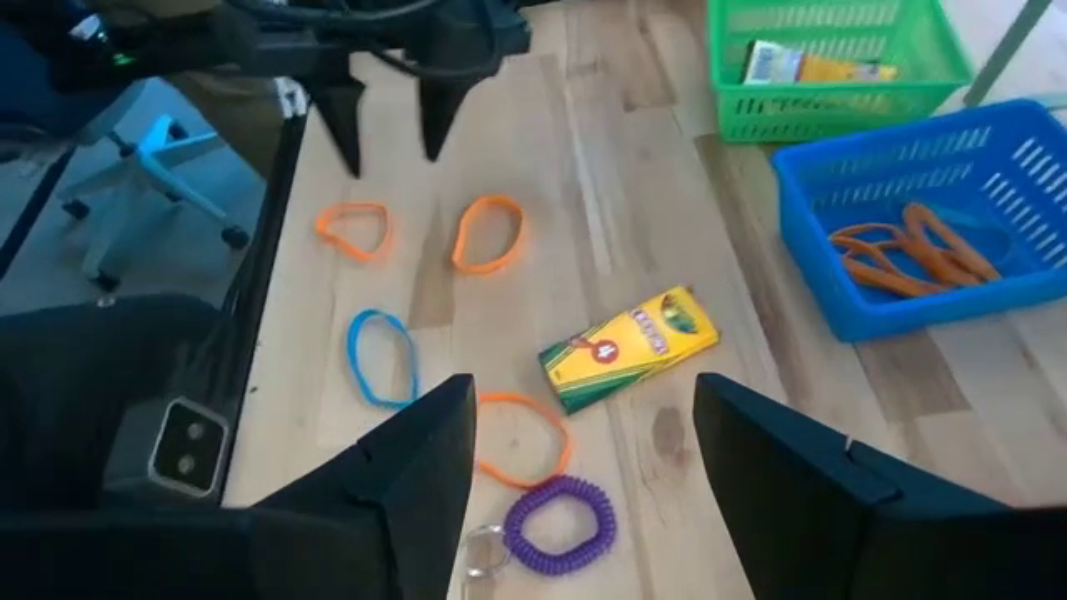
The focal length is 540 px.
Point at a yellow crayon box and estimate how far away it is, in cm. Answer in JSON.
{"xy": [631, 347], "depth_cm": 30.3}
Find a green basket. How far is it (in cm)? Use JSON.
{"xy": [834, 77], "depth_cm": 37.0}
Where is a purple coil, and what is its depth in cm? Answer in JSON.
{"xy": [561, 517], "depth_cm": 27.1}
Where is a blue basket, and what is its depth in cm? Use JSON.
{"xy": [932, 217], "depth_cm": 32.6}
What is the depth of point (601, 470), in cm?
28.1
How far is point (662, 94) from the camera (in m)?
0.44
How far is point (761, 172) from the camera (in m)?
0.38
